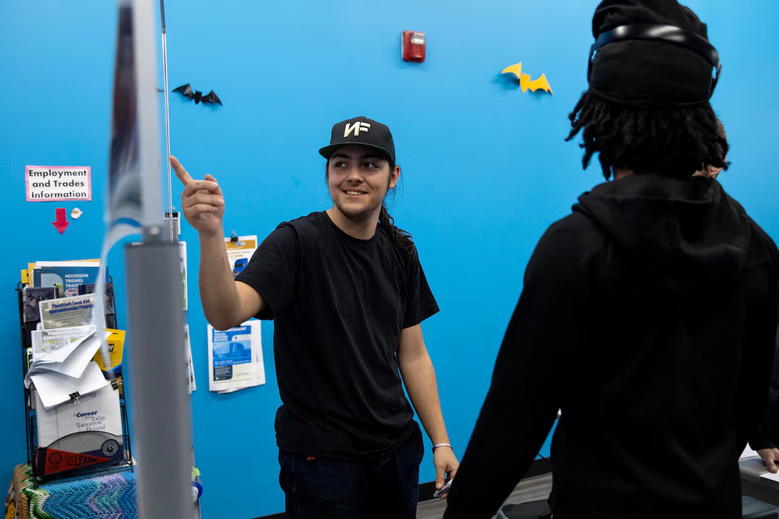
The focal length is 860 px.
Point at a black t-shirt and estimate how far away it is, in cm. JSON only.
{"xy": [338, 334], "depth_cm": 209.0}
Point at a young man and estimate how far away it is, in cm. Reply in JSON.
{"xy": [336, 332], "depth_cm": 209.0}
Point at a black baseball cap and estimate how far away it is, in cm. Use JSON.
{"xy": [361, 137], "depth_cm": 218.8}
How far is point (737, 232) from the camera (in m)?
1.572
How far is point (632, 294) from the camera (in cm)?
150.8
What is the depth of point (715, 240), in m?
1.552
